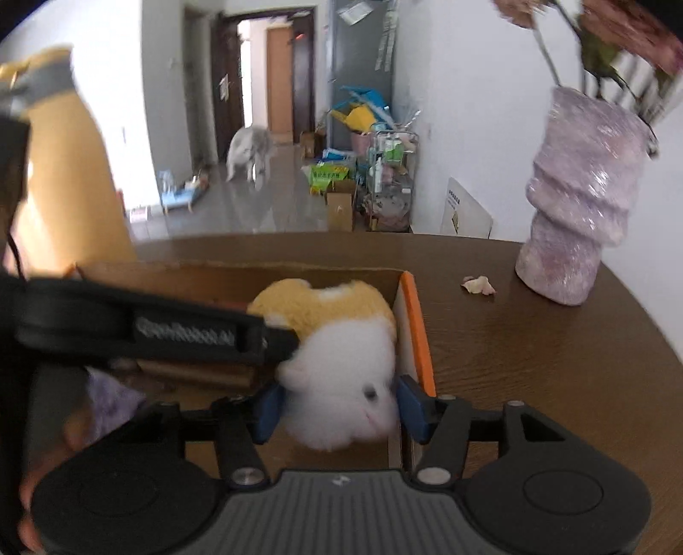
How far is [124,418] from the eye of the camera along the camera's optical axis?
0.540ft

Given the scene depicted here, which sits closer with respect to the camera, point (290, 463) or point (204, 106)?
point (290, 463)

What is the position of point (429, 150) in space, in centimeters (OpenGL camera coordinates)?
(45.5, 80.7, -147.1)

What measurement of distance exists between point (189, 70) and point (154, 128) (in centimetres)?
102.0

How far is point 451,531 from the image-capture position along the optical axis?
43 millimetres

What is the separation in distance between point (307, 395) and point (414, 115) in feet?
6.605

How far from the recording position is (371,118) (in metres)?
2.017

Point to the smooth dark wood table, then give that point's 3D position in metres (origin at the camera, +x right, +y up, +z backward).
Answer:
(534, 363), at (0.176, -0.053, -0.250)

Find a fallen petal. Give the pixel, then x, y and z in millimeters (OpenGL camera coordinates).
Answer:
(478, 285), at (150, 22, -325)

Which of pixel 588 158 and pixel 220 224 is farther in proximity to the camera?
pixel 220 224

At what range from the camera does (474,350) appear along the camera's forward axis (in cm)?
26.3

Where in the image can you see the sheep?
[342, 363]

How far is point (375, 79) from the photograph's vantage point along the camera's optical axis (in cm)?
218.8

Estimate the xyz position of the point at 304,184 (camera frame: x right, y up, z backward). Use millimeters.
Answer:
(-362, 1154, -2847)

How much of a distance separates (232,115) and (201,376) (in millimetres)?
4317

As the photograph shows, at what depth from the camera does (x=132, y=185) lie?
2174 millimetres

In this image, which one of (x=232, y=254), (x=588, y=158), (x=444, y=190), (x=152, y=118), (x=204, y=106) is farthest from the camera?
(x=204, y=106)

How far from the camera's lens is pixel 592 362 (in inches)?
9.67

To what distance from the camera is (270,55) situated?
11.097ft

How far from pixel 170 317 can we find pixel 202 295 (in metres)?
0.171
